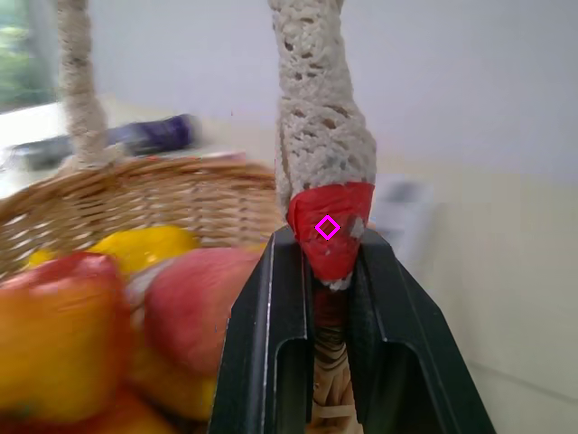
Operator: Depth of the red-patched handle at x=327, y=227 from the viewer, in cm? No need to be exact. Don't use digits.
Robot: seven centimetres
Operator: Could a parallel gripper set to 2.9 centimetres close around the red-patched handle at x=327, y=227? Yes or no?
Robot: yes
